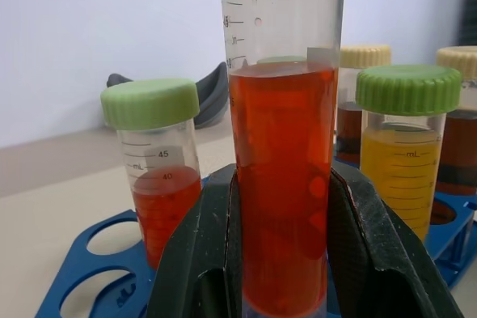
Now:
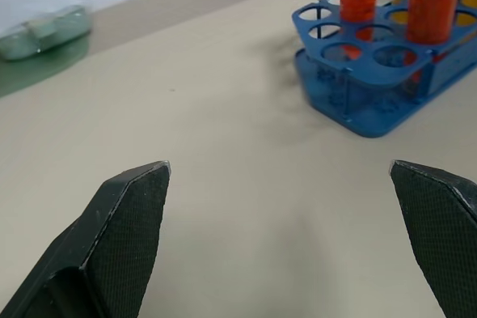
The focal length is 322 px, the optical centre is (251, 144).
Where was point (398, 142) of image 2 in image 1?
out of view
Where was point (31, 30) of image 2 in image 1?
out of view
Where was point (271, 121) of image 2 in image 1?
out of view
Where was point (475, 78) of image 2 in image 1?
out of view
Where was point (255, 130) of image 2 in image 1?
out of view
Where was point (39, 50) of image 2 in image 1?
out of view
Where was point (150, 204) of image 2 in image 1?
on the gripper
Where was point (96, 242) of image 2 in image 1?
on the gripper
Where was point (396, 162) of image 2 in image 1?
on the gripper
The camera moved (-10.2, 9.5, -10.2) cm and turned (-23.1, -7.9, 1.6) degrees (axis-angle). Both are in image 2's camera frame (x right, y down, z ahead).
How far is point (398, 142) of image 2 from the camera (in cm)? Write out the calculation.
In image 1: out of view, so can't triangulate
Estimated depth: about 21.1 cm
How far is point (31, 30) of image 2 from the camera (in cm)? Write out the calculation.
In image 1: out of view, so can't triangulate
Estimated depth: about 41.1 cm
